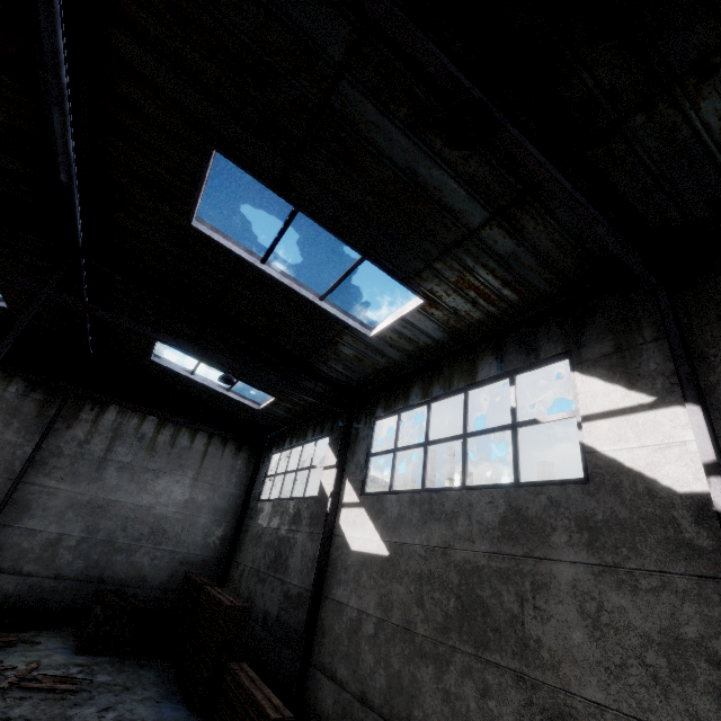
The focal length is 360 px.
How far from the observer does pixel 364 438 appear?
32.8 feet

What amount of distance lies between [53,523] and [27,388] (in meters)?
4.99

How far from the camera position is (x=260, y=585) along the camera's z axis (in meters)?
11.9

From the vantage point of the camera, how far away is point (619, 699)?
3.76 meters

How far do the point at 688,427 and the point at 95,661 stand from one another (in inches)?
545

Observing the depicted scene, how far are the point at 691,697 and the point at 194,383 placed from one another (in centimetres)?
1467

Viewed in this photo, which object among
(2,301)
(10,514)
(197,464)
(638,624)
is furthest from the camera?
(197,464)

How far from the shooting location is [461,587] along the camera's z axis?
18.9 feet

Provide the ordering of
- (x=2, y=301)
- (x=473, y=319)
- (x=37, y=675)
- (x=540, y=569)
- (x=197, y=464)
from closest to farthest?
(x=540, y=569), (x=473, y=319), (x=37, y=675), (x=2, y=301), (x=197, y=464)

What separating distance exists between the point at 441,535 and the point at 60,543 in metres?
13.6

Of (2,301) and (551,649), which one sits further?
(2,301)

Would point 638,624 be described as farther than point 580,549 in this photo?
No

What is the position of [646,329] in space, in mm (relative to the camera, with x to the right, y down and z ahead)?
(3921, -425, 4949)

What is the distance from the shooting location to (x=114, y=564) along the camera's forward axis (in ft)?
42.9

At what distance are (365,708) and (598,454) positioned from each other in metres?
6.03

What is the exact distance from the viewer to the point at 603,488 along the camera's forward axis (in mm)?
4633

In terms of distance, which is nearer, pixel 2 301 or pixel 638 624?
pixel 638 624

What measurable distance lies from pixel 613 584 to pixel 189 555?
49.4ft

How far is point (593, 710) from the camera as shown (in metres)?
3.89

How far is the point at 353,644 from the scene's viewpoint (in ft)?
23.9

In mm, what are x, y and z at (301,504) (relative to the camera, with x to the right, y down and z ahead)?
(-1920, 4663, 11703)

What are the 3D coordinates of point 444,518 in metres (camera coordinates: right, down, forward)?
(1.53, 2.89, 6.59)

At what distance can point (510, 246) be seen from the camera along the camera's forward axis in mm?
5641
